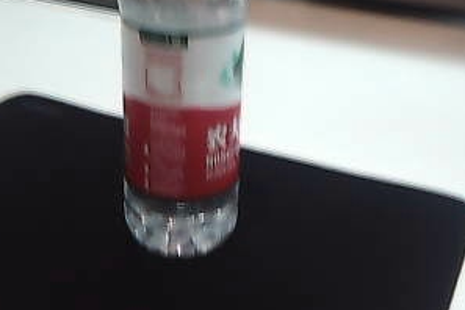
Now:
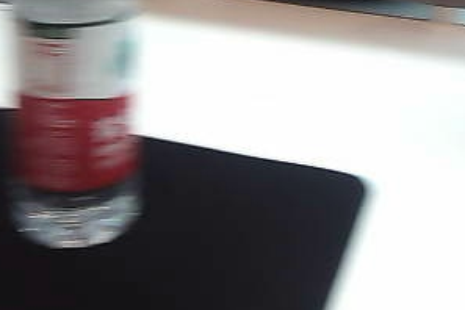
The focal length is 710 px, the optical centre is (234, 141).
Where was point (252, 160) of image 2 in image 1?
[347, 174]
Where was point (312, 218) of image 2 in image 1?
[411, 238]
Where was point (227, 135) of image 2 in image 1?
[320, 147]
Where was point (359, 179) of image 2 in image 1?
[458, 199]
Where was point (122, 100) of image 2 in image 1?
[228, 111]
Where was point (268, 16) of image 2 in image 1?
[357, 26]
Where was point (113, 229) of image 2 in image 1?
[210, 238]
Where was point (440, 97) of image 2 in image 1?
out of view
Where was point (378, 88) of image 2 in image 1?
out of view
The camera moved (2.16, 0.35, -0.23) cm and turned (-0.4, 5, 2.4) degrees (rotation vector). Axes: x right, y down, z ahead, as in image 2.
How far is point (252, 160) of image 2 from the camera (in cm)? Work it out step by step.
Match in image 1: (347, 174)
Lens distortion: small
With the camera's turn undone = (347, 174) rotated by (0.4, -5, -2.4) degrees = (285, 165)
Disparity in x = 285 - 252 = 33 px
Pixels from centre = 285 - 234 = 51 px
Depth = (focal length * move right - pixels from centre * move ahead) / disparity = (710 * 2.16 - 51 * (-0.23)) / 33 = (1533.6 - (-11.73)) / 33 = 1545.33 / 33 = 46.8 cm
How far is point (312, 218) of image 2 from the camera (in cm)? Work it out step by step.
Match in image 1: (411, 238)
Lens distortion: small
With the camera's turn undone = (411, 238) rotated by (0.4, -5, -2.4) degrees = (350, 225)
Disparity in x = 350 - 312 = 38 px
Pixels from centre = 350 - 234 = 116 px
Depth = (focal length * move right - pixels from centre * move ahead) / disparity = (710 * 2.16 - 116 * (-0.23)) / 38 = (1533.6 - (-26.68)) / 38 = 1560.28 / 38 = 41.1 cm
